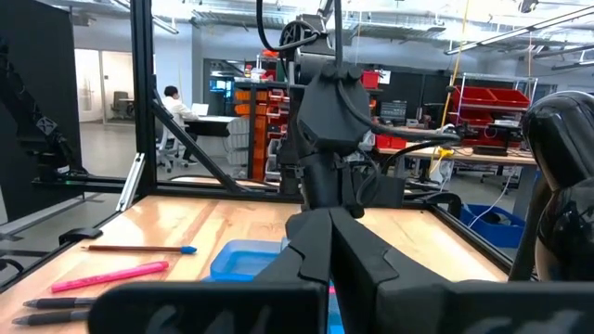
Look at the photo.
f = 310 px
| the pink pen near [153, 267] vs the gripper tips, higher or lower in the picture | lower |
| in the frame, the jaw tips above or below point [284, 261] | above |
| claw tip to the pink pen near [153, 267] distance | 0.41 m |
